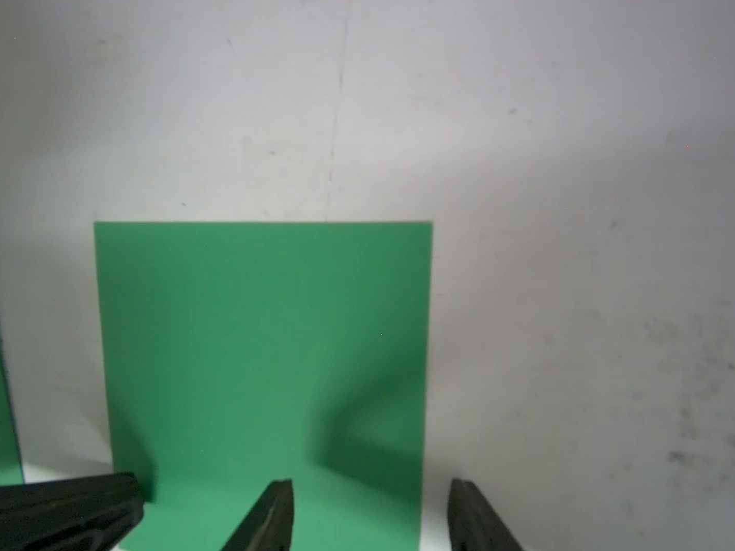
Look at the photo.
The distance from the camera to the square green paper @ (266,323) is 11 cm.
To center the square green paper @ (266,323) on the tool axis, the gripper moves 3 cm to the left and 3 cm up.
